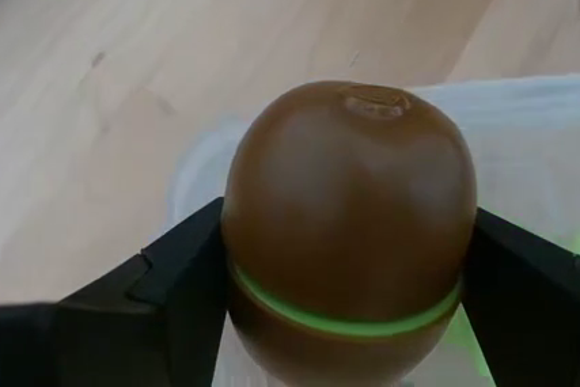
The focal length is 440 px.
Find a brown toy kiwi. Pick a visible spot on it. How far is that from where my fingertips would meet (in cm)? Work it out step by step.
Where the fingertips would meet: at (349, 223), depth ≈ 11.0 cm
Brown toy kiwi: at (349, 212), depth ≈ 7.6 cm
Forward = object depth - fingertip depth = 7.6 - 11.0 = -3.4 cm
Right of the fingertips ≈ -0.3 cm
Down from the fingertips ≈ -0.8 cm
Total distance = √(forward² + right² + down²) = √((-3.4)² + (-0.3)² + (-0.8)²) = 3.5 cm
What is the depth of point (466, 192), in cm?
8.5
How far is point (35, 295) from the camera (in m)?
0.14
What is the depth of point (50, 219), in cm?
14.7
